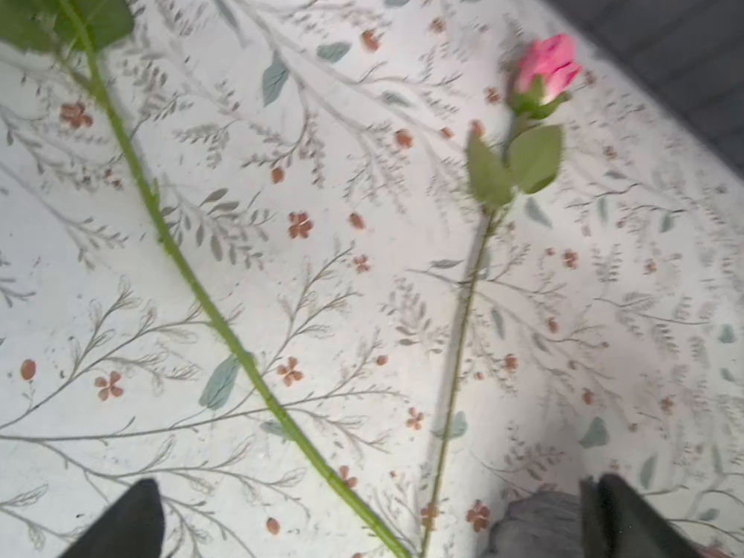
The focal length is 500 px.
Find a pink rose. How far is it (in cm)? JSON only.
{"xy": [550, 68], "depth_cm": 39.4}
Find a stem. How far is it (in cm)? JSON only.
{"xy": [490, 223], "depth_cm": 36.5}
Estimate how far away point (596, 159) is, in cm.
46.7
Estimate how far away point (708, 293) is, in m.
0.497
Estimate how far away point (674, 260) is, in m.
0.483
